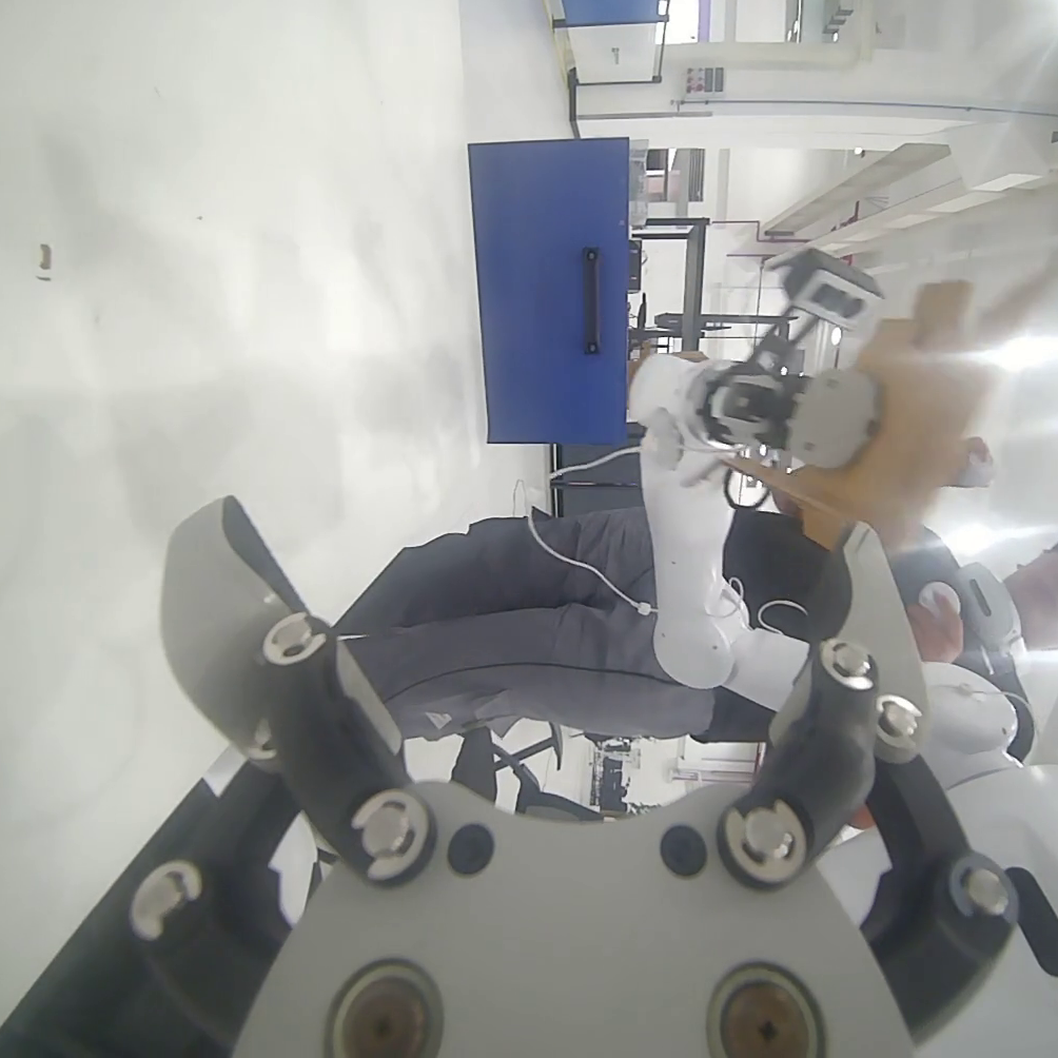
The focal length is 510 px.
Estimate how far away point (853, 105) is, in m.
4.670
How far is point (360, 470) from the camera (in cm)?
35.5
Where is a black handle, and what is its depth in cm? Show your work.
Location: (591, 252)
Edges: (591, 247), (592, 354)
Span in pixels = sqrt((592 - 591)^2 + (354 - 247)^2) = 107 px
True span: about 13.8 cm
Depth = focal length * true span / span in pixels = 510 * 13.8 / 107 = 65.8 cm
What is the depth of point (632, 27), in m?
4.370
